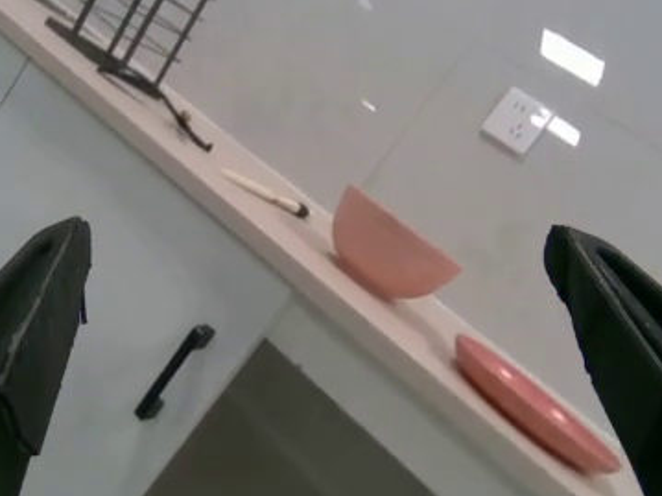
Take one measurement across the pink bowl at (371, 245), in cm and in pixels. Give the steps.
Actual size ≈ 12.3 cm
Endpoints: (333, 217), (434, 292)
Apparent size = √((434 - 333)² + (292 - 217)²) = 126 px
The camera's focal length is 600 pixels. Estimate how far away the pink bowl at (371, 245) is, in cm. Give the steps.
Depth = focal length · actual size / apparent size = 600 · 12.3 / 126 = 58.6 cm
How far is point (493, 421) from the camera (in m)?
0.43
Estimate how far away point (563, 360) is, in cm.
93.3
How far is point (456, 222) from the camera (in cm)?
100.8
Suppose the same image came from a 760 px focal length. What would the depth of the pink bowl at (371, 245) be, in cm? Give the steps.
Depth = focal length · actual size / apparent size = 760 · 12.3 / 126 = 74.2 cm
